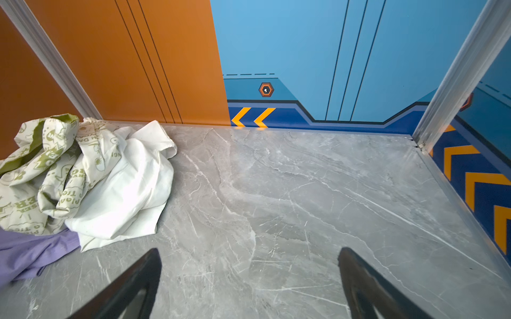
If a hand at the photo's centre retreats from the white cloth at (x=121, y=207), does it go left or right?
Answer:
right
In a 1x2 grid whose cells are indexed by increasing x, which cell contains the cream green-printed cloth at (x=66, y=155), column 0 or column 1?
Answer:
column 0
